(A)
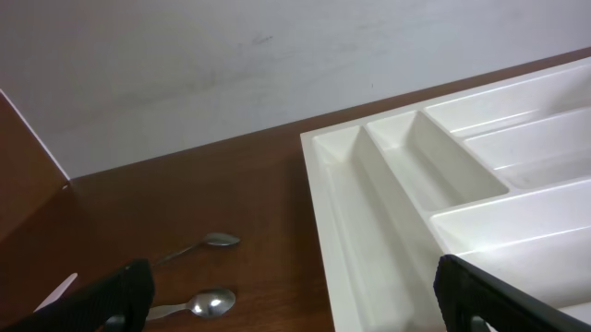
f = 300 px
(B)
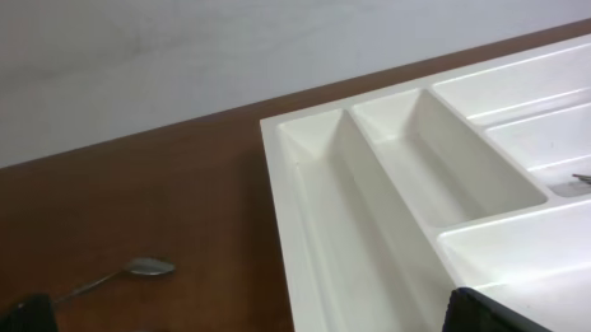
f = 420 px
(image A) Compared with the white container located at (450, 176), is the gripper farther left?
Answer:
yes
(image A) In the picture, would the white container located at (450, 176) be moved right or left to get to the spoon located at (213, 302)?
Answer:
left
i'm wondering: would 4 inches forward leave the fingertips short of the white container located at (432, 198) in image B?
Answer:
yes
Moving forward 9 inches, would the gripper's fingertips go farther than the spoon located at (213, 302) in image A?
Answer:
yes
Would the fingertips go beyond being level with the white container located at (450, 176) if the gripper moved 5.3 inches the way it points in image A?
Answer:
no
